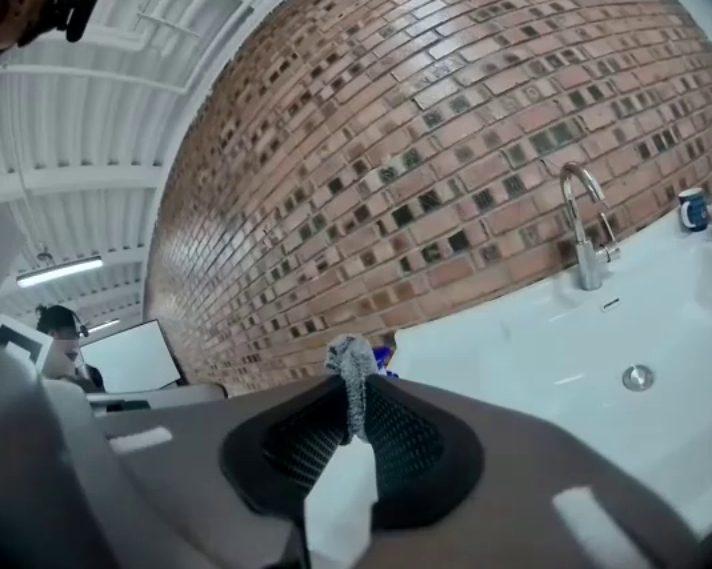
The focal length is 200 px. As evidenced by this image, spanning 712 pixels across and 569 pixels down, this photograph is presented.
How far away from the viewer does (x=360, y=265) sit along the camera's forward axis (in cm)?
57.6

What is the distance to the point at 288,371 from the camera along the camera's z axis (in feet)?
2.848

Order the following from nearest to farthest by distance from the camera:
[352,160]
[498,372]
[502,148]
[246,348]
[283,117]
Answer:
1. [498,372]
2. [502,148]
3. [352,160]
4. [283,117]
5. [246,348]

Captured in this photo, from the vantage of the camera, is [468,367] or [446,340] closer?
[468,367]

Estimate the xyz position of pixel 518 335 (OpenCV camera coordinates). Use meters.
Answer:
(0.321, 0.103, 0.330)

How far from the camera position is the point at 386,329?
0.588 m

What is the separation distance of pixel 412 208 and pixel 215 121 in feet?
3.735

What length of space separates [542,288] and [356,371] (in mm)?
490

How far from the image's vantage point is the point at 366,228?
1.777ft

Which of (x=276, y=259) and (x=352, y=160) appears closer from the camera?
(x=352, y=160)

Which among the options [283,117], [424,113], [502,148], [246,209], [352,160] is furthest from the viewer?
[246,209]

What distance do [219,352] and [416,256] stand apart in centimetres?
143.6

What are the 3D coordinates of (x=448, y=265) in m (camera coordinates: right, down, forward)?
(0.227, -0.045, 0.466)

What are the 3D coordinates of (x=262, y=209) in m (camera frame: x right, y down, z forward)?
(-0.362, -0.286, 0.709)

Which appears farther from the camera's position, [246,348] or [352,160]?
[246,348]

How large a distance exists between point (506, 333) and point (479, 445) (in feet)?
1.372

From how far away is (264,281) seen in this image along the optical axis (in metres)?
0.792

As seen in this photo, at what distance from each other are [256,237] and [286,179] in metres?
0.270

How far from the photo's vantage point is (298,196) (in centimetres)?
61.9

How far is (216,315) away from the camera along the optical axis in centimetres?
109.3

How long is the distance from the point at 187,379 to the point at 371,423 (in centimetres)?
331.7

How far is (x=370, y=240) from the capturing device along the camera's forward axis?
54.4cm

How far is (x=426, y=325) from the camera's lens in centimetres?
51.9
